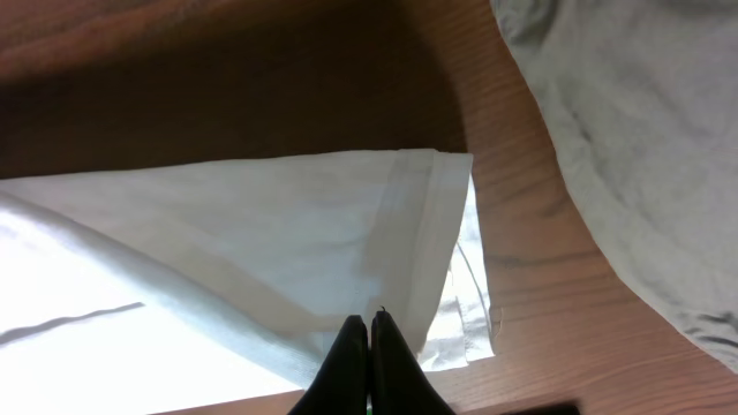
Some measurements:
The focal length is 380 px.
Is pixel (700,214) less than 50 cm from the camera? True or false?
true
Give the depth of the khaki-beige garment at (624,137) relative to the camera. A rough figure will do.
21 cm
